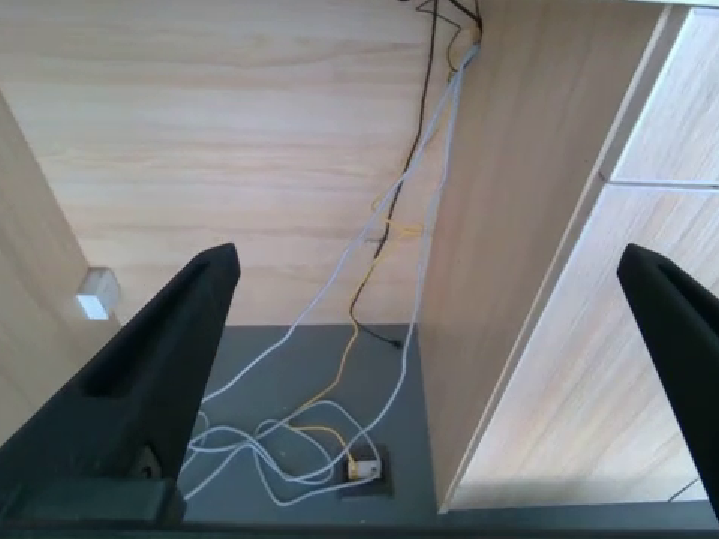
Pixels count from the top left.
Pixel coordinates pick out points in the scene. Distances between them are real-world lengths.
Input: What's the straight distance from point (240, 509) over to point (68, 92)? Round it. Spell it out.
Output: Eighty centimetres
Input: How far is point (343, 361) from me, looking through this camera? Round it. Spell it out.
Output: One hundred nineteen centimetres
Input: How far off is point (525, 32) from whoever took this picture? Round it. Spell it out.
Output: Fifty-seven centimetres
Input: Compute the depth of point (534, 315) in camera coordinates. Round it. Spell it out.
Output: Fifty-one centimetres
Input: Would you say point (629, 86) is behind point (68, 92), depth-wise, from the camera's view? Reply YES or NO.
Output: NO
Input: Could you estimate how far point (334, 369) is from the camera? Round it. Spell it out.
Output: One hundred eighteen centimetres
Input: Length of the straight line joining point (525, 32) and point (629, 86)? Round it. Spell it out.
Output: Twenty-seven centimetres
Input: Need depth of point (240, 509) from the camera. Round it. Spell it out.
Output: One hundred one centimetres
